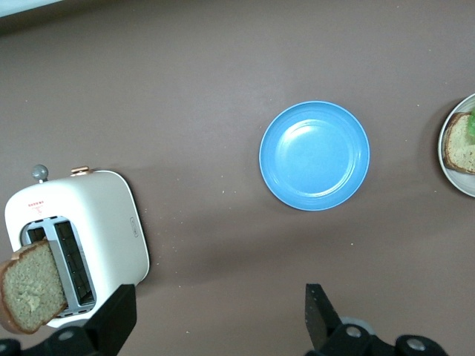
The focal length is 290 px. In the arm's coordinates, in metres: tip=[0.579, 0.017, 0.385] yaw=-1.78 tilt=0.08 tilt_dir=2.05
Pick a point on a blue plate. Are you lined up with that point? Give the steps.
Blue plate: pixel (314, 155)
Spot straight below the gripper: (246, 185)
Offset right in the picture ≈ 0.126 m
Offset up in the picture ≈ 0.055 m
Picture right, in the arm's axes = (cos(yaw), sin(yaw)) = (cos(-1.78), sin(-1.78)) = (-0.208, -0.978)
Picture up, in the arm's axes = (-sin(yaw), cos(yaw)) = (0.978, -0.208)
Move = offset right × picture right + offset up × picture up = 0.126 × (-0.208, -0.978) + 0.055 × (0.978, -0.208) = (0.028, -0.135) m
New position = tip + move = (0.579, 0.017) + (0.028, -0.135) = (0.607, -0.118) m
Length of the move = √(0.028² + (-0.135)²) = 0.138 m
Lined up (within 0.02 m)? 0.138 ≥ 0.02, so no
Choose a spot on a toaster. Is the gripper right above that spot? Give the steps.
Toaster: pixel (84, 213)
Spot straight below the gripper: (246, 185)
Offset right in the picture ≈ -0.227 m
Offset up in the picture ≈ -0.011 m
Picture right, in the arm's axes = (cos(yaw), sin(yaw)) = (cos(-1.78), sin(-1.78)) = (-0.208, -0.978)
Picture up, in the arm's axes = (-sin(yaw), cos(yaw)) = (0.978, -0.208)
Move = offset right × picture right + offset up × picture up = -0.227 × (-0.208, -0.978) + (-0.011) × (0.978, -0.208) = (0.036, 0.224) m
New position = tip + move = (0.579, 0.017) + (0.036, 0.224) = (0.615, 0.241) m
Length of the move = √(0.036² + 0.224²) = 0.227 m
Lined up (within 0.02 m)? 0.227 ≥ 0.02, so no
